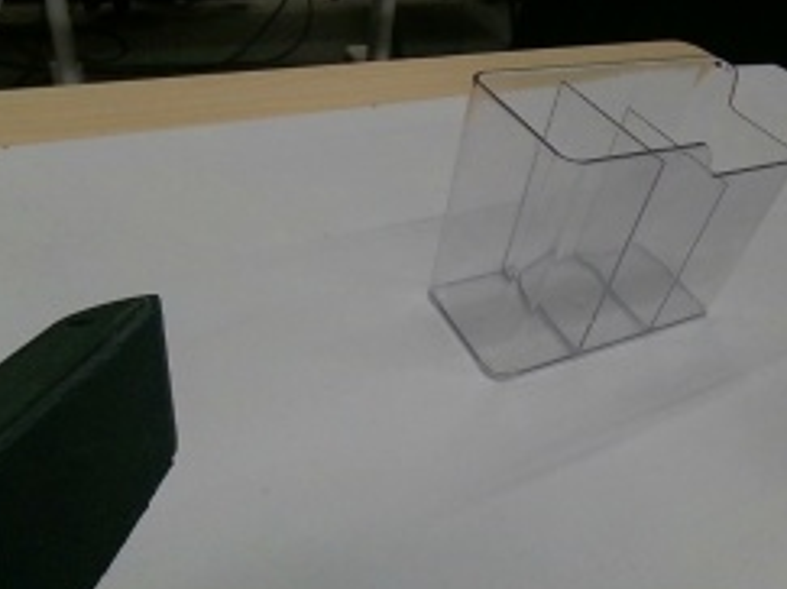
How broad is the organiser? Report lengths in cm. Digits only.
13.4

